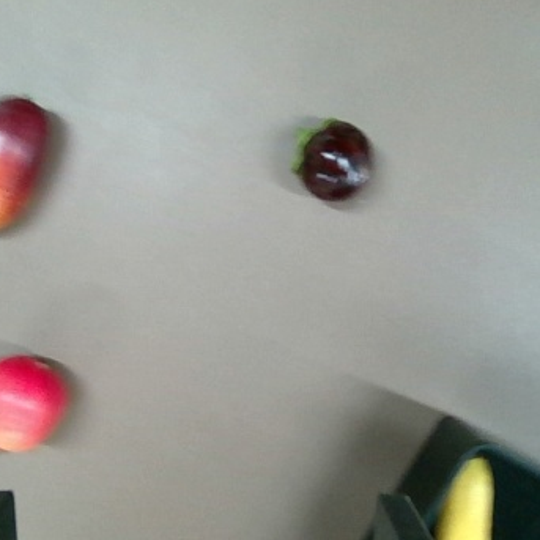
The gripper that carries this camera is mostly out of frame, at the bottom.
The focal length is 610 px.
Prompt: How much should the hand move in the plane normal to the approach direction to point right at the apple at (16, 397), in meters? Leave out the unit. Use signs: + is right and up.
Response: -0.164, -0.049

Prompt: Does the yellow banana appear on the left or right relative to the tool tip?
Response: right

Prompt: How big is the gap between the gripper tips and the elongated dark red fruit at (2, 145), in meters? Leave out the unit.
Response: 0.398

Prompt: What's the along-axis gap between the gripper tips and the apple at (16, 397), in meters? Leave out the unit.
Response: 0.321

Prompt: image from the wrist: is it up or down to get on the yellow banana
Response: down

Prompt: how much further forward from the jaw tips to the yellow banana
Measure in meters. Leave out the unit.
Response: 0.304

